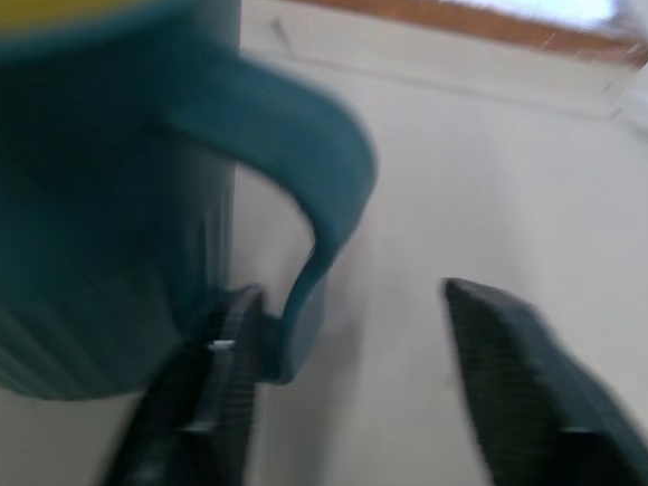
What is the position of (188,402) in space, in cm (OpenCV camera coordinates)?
(-2.0, 2.3, 6.2)

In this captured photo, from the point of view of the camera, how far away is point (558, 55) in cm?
23.0

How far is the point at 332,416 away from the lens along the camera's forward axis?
0.101 meters

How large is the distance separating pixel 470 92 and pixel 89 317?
181 mm

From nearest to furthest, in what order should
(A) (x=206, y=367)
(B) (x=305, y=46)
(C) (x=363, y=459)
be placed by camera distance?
(A) (x=206, y=367)
(C) (x=363, y=459)
(B) (x=305, y=46)

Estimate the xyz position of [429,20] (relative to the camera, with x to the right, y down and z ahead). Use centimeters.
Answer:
(5.2, -11.0, 21.9)

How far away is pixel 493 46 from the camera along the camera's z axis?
0.731 ft

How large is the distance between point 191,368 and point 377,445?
5.2 centimetres

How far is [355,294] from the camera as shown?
119 millimetres

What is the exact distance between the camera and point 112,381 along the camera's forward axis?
9.2cm

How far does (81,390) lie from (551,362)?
0.091m

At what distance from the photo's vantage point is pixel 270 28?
19.0 cm

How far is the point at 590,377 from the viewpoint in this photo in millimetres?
66

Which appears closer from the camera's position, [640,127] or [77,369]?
[77,369]

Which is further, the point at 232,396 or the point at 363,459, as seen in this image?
the point at 363,459

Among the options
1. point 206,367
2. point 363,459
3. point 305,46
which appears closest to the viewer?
point 206,367

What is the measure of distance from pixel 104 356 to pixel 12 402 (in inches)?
1.27

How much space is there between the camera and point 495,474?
77 mm

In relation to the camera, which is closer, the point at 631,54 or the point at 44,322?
the point at 44,322

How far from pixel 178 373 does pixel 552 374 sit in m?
0.057

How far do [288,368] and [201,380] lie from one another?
0.036 meters

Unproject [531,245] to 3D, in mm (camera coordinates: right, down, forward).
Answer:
(69, 1, 149)

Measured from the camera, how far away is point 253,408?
8.8 centimetres
